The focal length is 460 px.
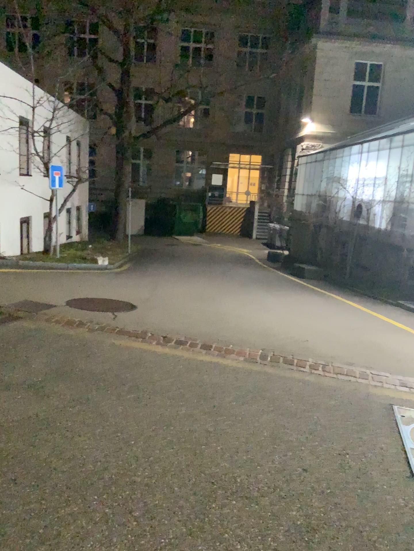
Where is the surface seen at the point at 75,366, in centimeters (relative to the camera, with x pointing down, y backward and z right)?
(87, -415, -118)

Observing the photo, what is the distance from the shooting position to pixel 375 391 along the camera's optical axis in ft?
14.0

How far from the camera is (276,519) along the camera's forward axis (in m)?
2.44

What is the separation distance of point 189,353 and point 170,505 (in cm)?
237

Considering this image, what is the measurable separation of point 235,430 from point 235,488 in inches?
26.9

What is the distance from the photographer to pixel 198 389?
3.97 m

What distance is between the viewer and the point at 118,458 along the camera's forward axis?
111 inches

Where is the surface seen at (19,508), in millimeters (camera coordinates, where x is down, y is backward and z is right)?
(1211, -2326, -947)

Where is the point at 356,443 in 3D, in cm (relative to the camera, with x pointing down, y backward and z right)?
(125, -330, 107)

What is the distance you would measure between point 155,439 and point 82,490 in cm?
69

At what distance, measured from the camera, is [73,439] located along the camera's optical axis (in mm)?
2980

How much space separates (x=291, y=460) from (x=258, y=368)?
64.0 inches

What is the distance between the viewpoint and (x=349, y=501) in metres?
2.64

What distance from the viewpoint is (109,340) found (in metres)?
4.91

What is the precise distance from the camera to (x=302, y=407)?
3824mm

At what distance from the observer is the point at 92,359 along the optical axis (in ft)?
14.3
